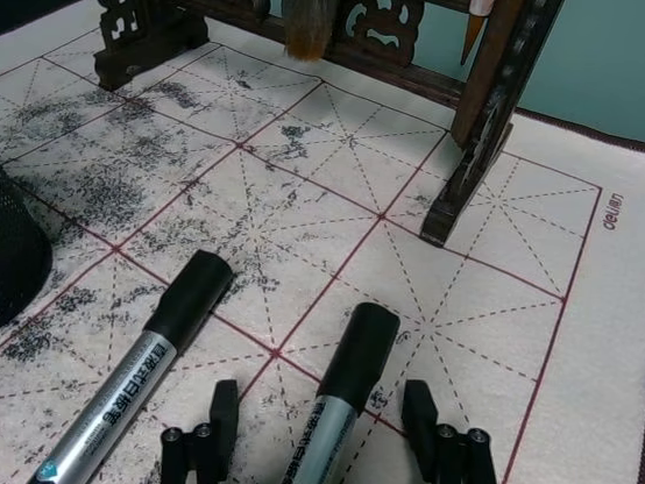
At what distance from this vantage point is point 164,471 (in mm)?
123

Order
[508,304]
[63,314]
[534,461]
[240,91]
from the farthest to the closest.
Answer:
1. [240,91]
2. [508,304]
3. [63,314]
4. [534,461]

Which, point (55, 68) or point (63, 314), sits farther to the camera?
point (55, 68)

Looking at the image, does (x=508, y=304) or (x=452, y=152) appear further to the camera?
(x=452, y=152)

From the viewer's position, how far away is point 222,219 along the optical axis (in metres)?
0.251

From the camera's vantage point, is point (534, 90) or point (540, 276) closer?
point (540, 276)

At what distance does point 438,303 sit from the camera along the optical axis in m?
0.224

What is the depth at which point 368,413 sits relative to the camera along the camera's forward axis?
186mm

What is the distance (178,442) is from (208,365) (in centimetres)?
6.4

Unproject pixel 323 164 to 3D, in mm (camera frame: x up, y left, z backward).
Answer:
(48, 0, -287)

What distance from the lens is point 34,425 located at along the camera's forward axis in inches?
6.76

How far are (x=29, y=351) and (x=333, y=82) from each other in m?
0.272

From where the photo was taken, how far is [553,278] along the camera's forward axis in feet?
0.782

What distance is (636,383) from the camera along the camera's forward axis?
20.2 centimetres

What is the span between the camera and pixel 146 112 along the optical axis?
31.3cm

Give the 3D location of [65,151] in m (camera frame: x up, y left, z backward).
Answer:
(0.056, 0.160, -0.278)

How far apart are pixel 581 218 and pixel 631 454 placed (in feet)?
0.438

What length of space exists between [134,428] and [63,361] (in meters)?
0.046

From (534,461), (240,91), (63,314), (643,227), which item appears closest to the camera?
(534,461)

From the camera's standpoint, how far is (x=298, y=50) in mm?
251

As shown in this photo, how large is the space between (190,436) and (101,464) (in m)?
0.057

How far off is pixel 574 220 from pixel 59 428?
0.278 metres

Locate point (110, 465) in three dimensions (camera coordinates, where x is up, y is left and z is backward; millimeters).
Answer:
(-84, 79, -165)
